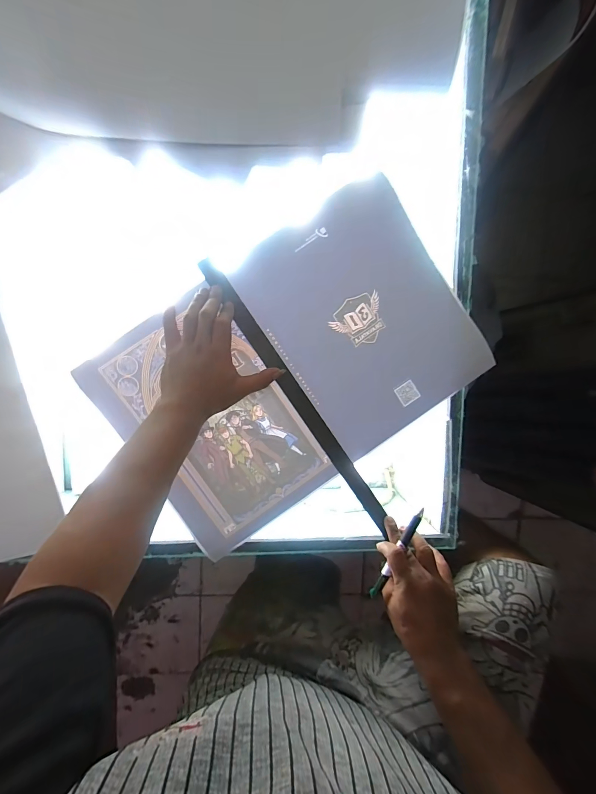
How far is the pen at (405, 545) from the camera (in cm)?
43.6
